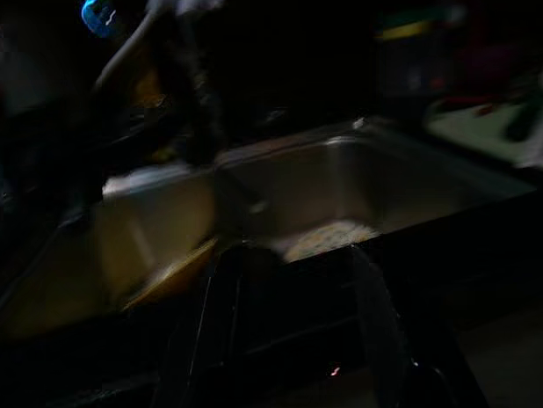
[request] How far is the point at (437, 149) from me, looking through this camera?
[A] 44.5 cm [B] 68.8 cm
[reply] A
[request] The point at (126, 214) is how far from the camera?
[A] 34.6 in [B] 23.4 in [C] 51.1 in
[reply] B
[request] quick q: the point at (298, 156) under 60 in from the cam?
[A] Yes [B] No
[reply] A
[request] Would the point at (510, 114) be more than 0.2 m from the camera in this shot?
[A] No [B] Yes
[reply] B
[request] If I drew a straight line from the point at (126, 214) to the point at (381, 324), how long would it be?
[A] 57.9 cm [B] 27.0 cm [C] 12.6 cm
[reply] A
